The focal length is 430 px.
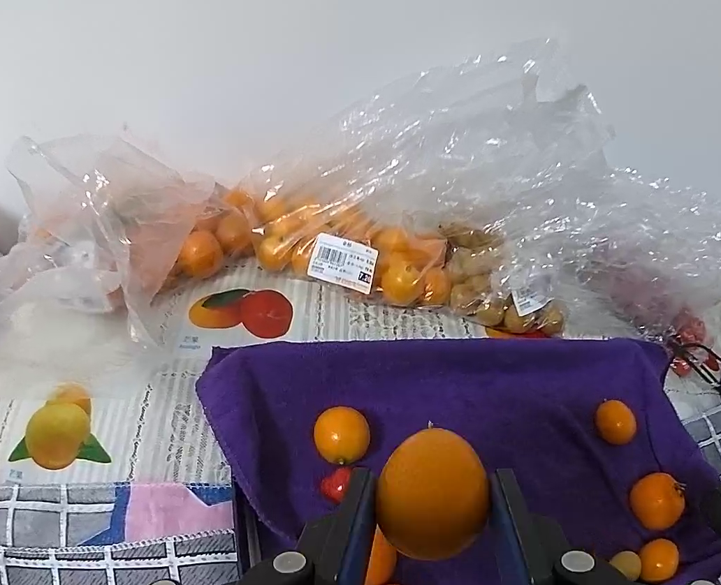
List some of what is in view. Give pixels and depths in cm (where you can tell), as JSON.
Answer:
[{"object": "fruit-printed mat", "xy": [61, 431]}, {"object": "purple cloth", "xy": [495, 390], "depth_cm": 30.3}]

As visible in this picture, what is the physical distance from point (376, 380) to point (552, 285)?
0.18 meters

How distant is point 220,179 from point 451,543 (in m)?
0.39

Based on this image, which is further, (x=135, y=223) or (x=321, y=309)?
(x=321, y=309)

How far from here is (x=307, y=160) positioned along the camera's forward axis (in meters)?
0.34

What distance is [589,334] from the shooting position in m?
0.36

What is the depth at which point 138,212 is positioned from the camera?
0.786 feet

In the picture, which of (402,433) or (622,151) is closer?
(402,433)

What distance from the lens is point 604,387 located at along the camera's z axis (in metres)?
0.31

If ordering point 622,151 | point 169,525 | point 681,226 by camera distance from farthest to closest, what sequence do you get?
point 622,151 > point 681,226 > point 169,525

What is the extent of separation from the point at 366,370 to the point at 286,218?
0.515 ft

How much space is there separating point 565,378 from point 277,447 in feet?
0.75

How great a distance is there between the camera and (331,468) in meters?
0.24

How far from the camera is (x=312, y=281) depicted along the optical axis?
14.74 inches

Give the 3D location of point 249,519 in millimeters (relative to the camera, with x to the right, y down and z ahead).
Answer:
(-64, 117, 203)

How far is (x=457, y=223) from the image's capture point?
1.206ft

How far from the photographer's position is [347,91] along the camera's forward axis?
356mm

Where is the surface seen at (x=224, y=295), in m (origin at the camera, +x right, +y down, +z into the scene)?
(-0.112, -0.001, 0.344)
